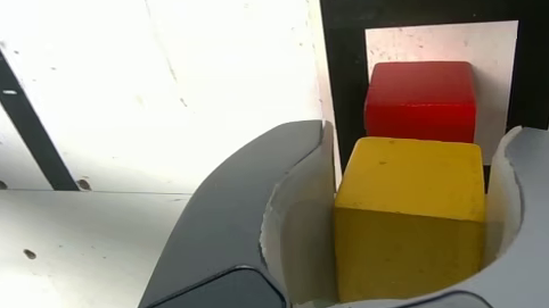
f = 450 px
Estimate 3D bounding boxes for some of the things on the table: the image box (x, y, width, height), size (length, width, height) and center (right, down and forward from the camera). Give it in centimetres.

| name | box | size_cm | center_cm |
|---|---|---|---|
| red cube | [364, 61, 112, 82] | [3.9, 1.5, 4.3] | [5.8, -2.4, 17.2] |

